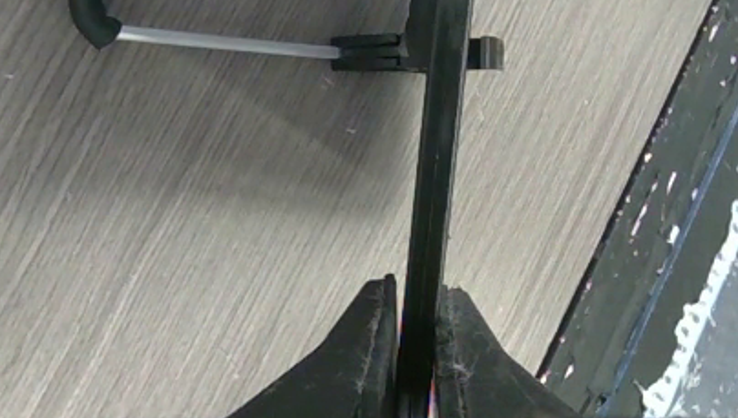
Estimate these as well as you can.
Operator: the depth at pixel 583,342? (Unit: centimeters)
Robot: It's roughly 43.9 centimeters from the lens.
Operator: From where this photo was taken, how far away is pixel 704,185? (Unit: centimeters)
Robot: It's about 47.6 centimeters away.
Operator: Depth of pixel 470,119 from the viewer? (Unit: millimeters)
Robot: 362 millimeters from the camera.
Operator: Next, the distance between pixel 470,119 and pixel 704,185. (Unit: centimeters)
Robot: It's about 19.9 centimeters.
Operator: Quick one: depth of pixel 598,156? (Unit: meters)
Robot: Somewhere near 0.417 meters.
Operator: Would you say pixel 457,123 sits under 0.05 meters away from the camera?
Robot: no
